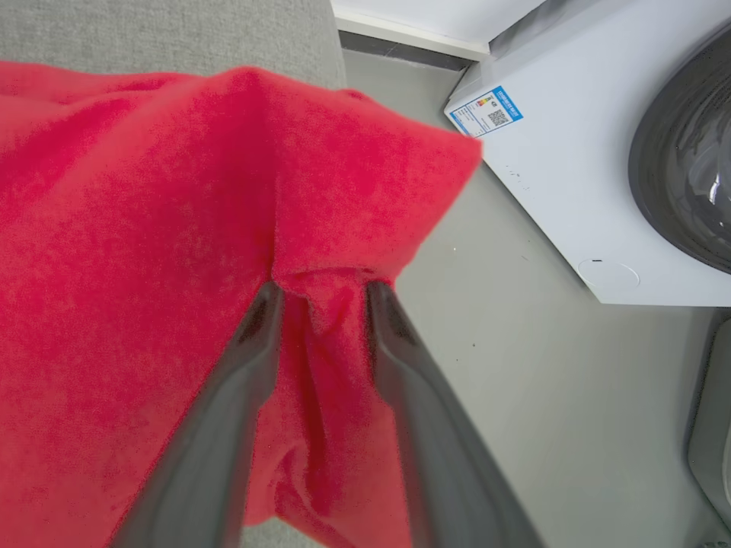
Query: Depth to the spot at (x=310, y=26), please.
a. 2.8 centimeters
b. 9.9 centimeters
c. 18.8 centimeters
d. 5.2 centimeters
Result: c
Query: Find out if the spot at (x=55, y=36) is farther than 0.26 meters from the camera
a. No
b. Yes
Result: a
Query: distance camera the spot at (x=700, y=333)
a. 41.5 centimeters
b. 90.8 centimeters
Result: b
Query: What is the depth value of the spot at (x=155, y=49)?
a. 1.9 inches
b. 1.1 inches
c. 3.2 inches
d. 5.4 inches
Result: d
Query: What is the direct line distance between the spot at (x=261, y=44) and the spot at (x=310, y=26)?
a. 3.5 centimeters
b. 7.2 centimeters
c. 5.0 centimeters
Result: a
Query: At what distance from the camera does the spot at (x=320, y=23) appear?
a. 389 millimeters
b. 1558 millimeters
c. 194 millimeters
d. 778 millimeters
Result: c
